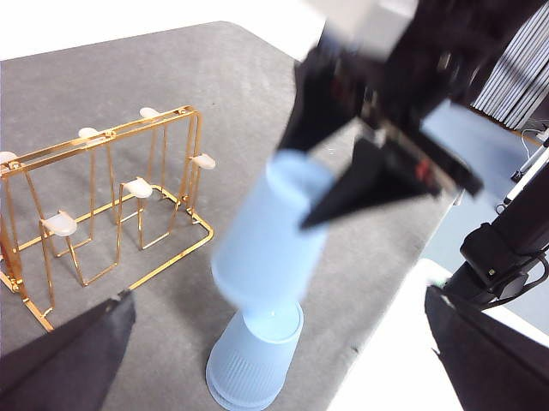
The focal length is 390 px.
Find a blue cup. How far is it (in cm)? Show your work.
Pixel: (263, 260)
Endpoints: (238, 306), (324, 167)
Apparent span = sqrt((324 - 238)^2 + (306 - 167)^2) = 163 px
Physical span: about 12.2 cm
Depth = focal length * physical span / apparent span = 390 * 12.2 / 163 = 29.2 cm
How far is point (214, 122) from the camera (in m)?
0.765
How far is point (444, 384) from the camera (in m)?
0.490
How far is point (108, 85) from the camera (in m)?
0.753
